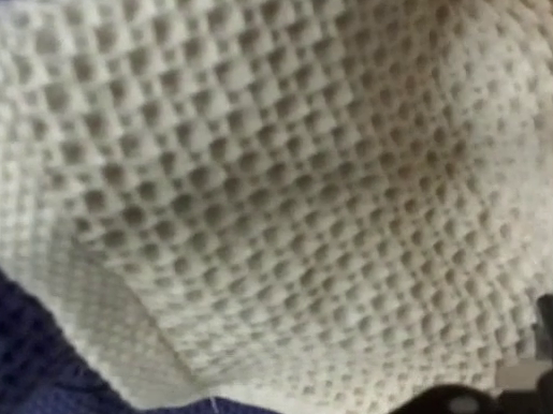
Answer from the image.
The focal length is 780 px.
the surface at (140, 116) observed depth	13 cm
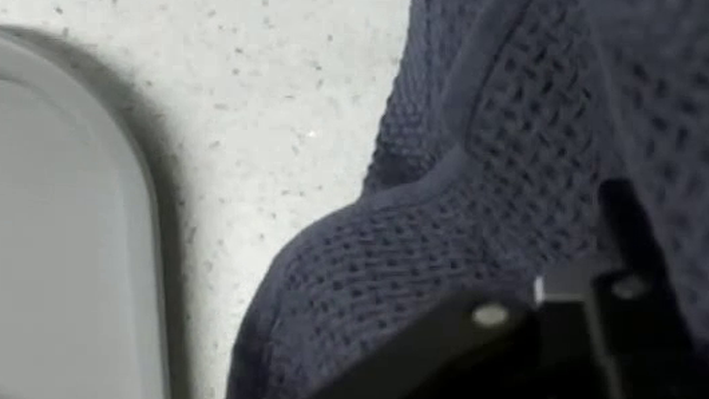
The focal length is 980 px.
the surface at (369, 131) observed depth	32 cm
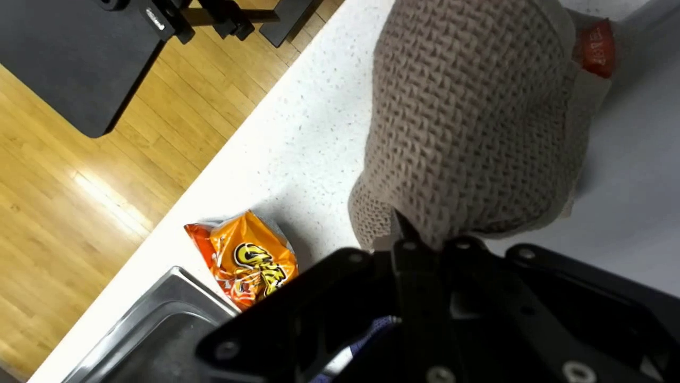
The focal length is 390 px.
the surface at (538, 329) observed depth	8 cm
